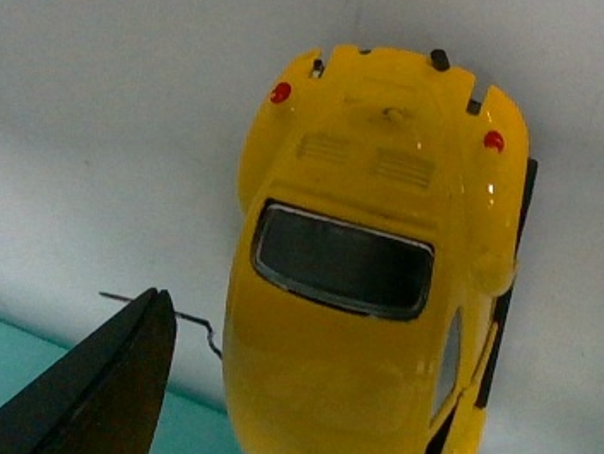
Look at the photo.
alignment offset from the gripper's centerline to the yellow toy car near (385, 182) = Left: 0.8 centimetres; up: 2.1 centimetres.
